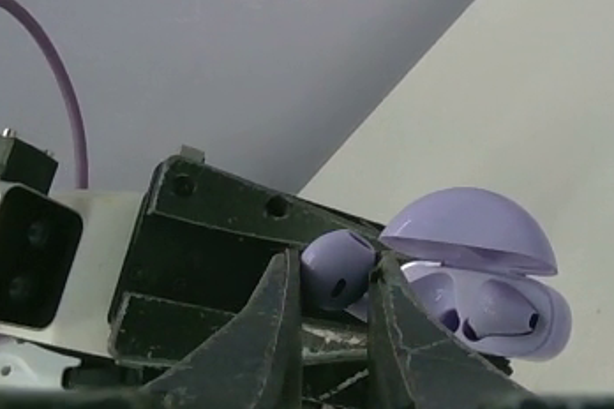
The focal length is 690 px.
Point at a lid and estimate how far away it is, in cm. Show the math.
Position in the image: (459, 226)
Opposite edges: (392, 220), (545, 235)
Apparent size = √((545 − 392)² + (235 − 220)²) = 154 px
Actual size ≈ 3.8 cm
Depth = focal length × actual size ÷ apparent size = 690 × 3.8 ÷ 154 = 17.0 cm
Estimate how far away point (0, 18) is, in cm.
59.9
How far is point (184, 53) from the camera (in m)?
0.687
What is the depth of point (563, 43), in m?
0.633
